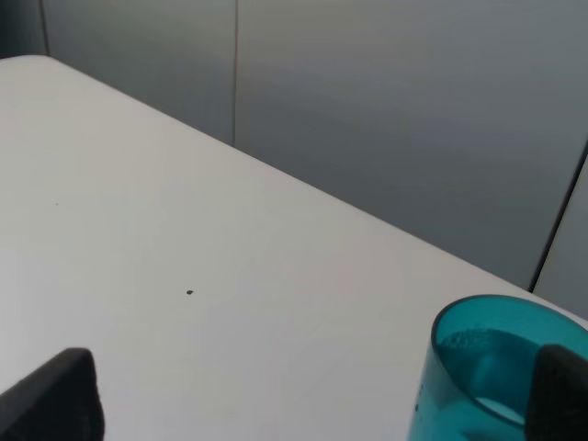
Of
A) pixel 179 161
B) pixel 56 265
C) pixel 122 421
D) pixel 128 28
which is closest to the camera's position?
pixel 122 421

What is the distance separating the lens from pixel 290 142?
0.656m

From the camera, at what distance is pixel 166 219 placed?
431 millimetres

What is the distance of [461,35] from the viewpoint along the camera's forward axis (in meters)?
0.494

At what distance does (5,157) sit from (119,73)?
36.0cm

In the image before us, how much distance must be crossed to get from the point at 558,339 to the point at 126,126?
1.441 feet

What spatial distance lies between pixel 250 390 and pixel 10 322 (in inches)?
5.92

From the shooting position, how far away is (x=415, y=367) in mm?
336

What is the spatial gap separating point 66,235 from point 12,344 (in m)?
0.100

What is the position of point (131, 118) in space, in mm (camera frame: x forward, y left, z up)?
(557, 162, 103)

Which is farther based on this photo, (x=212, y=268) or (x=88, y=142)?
(x=88, y=142)

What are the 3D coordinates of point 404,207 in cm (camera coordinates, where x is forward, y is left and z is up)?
(60.9, -11.8, 1.6)

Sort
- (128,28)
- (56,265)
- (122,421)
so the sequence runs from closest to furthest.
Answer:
(122,421) → (56,265) → (128,28)

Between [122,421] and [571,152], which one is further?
[571,152]

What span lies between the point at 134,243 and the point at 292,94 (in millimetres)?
290

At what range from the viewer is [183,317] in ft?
1.160

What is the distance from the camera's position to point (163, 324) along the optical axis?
0.348 meters

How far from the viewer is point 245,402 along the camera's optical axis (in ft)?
1.013

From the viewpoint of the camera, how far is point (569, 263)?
52.4 cm

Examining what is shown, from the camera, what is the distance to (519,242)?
1.795ft

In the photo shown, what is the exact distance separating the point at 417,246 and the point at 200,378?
0.198m

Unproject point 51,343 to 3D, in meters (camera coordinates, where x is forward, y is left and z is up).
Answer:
(0.328, 0.142, -0.070)

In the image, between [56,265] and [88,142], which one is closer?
[56,265]
